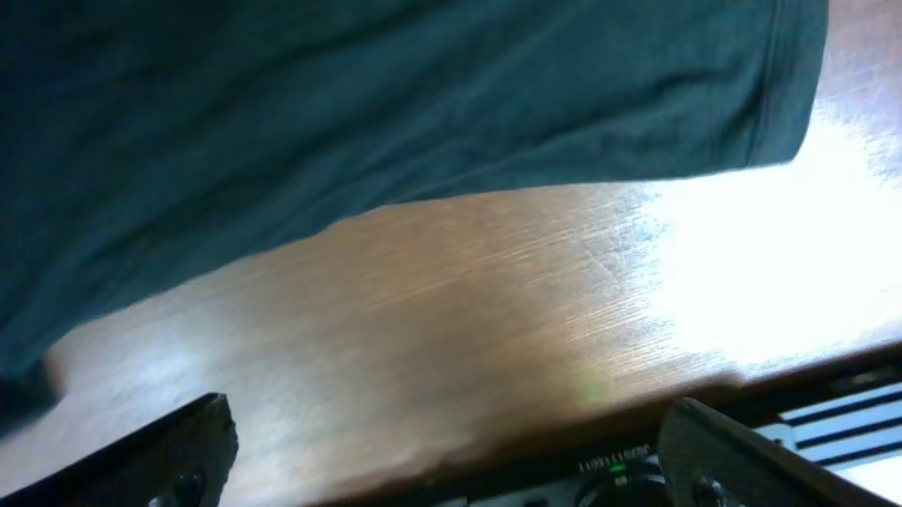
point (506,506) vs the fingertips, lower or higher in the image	Lower
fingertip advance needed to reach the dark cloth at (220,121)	0.162 m
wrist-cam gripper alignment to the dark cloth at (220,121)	Left 0.115 m, up 0.036 m
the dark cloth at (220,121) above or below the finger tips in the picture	Above
